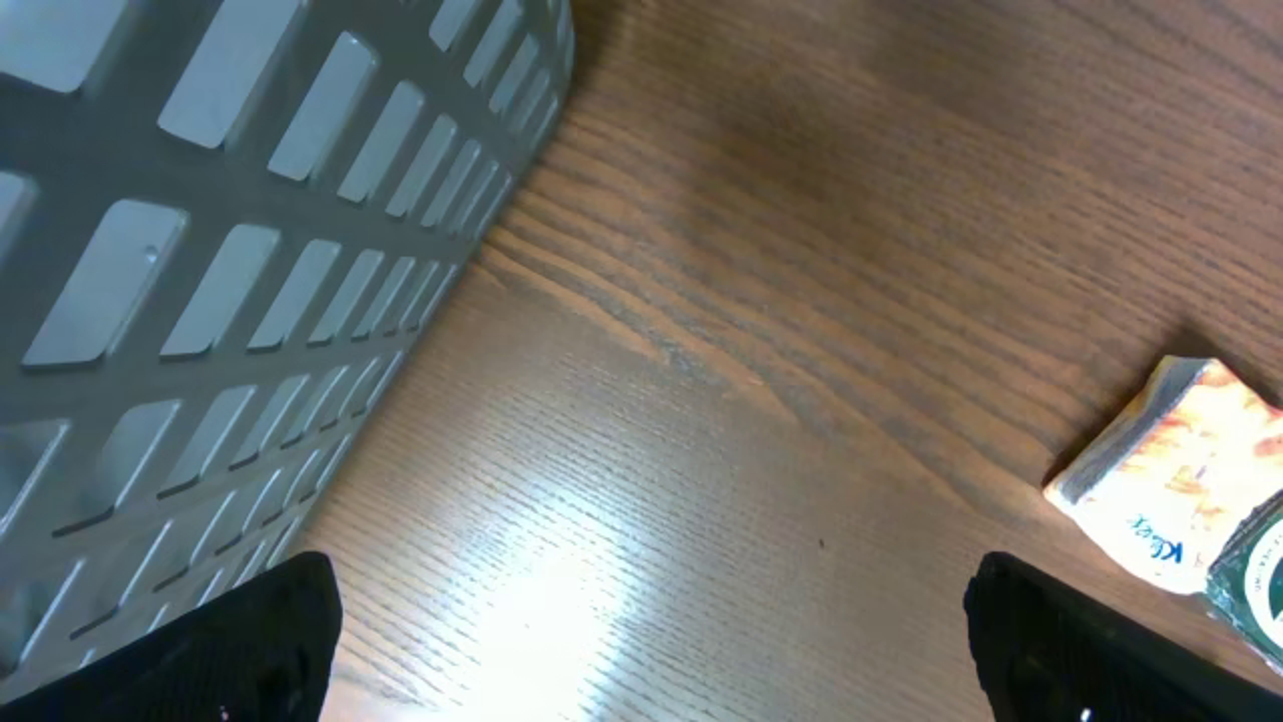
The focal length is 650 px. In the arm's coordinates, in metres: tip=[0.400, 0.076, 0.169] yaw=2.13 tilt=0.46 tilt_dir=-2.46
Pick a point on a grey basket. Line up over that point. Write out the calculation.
Grey basket: at (269, 149)
Where the gripper would land: (668, 442)
Gap right in the picture ≈ -0.068 m
Gap up in the picture ≈ 0.071 m
Picture right, in the arm's axes = (cos(yaw), sin(yaw)) = (cos(2.13), sin(2.13)) = (-0.531, 0.848)
Picture up, in the arm's axes = (-sin(yaw), cos(yaw)) = (-0.848, -0.531)
Move = gap right × picture right + gap up × picture up = -0.068 × (-0.531, 0.848) + 0.071 × (-0.848, -0.531) = (-0.024, -0.095) m
Target = tip + move = (0.400, 0.076) + (-0.024, -0.095) = (0.376, -0.019) m
Distance to move = √((-0.024)² + (-0.095)²) = 0.098 m
Lined up before the move (within 0.02 m)? 0.098 ≥ 0.02, so no
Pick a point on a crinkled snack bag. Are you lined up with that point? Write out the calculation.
Crinkled snack bag: at (1177, 470)
Where the gripper would land: (668, 442)
Gap right in the picture ≈ 0.185 m
Gap up in the picture ≈ -0.002 m
Picture right, in the arm's axes = (cos(yaw), sin(yaw)) = (cos(2.13), sin(2.13)) = (-0.531, 0.848)
Picture up, in the arm's axes = (-sin(yaw), cos(yaw)) = (-0.848, -0.531)
Move = gap right × picture right + gap up × picture up = 0.185 × (-0.531, 0.848) + (-0.002) × (-0.848, -0.531) = (-0.097, 0.158) m
Target = tip + move = (0.400, 0.076) + (-0.097, 0.158) = (0.303, 0.234) m
Distance to move = √((-0.097)² + 0.158²) = 0.185 m
Lined up (within 0.02 m)? 0.185 ≥ 0.02, so no
